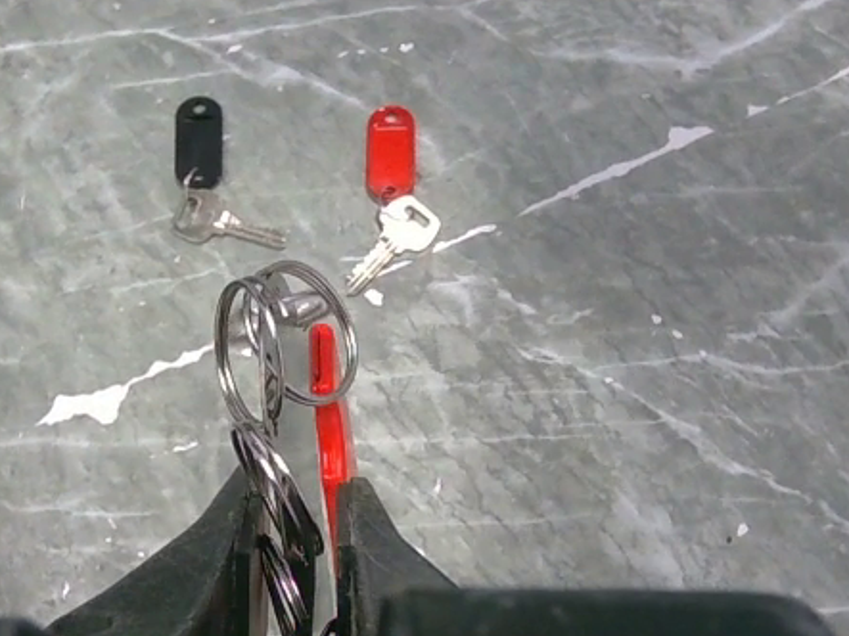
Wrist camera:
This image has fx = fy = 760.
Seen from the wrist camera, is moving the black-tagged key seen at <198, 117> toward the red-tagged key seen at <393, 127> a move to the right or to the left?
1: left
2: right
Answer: 2
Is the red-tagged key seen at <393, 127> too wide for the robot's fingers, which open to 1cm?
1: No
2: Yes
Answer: 2
